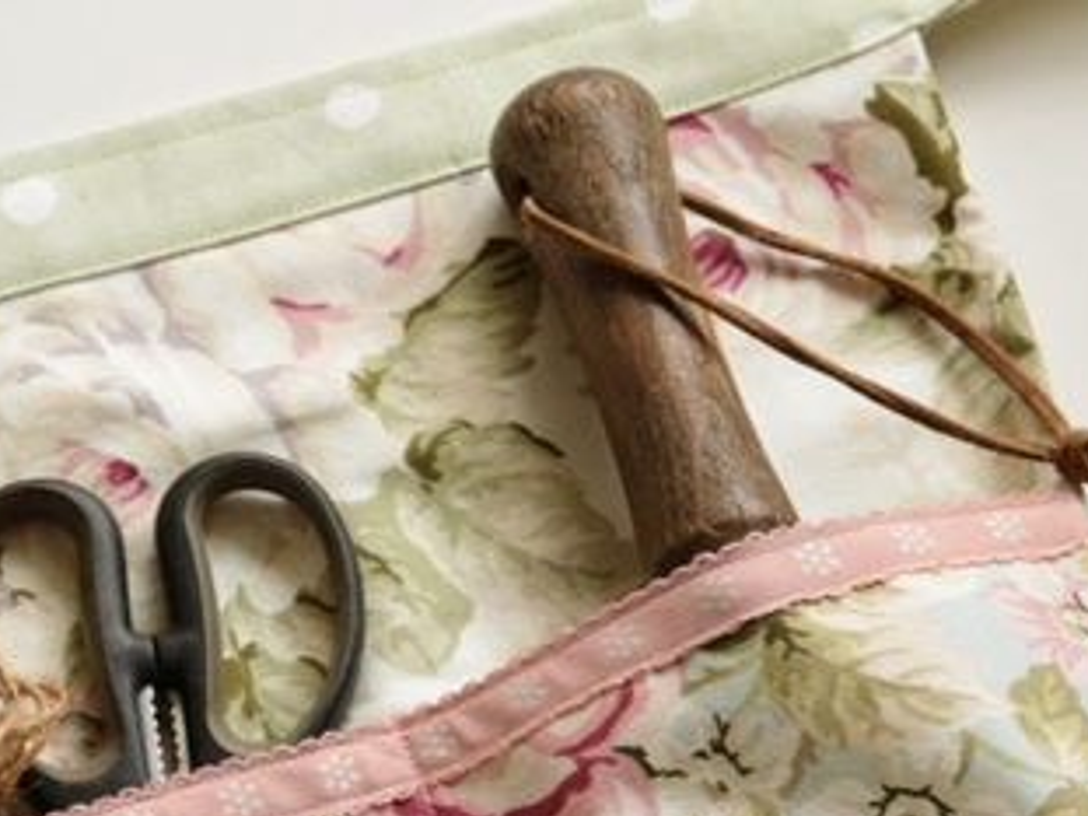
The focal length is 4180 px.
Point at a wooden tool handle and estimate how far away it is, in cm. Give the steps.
Location: (634, 320)
Edges: (554, 75), (718, 544)
Size in pixels = sqrt((718 - 554)^2 + (544 - 75)^2) = 497 px
True size: about 10.0 cm
Depth = focal length * true size / size in pixels = 4180 * 10.0 / 497 = 84.1 cm
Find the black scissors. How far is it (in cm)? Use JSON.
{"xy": [187, 621], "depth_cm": 83.9}
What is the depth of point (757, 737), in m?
0.811
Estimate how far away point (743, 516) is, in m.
0.824
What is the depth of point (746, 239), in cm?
88.4
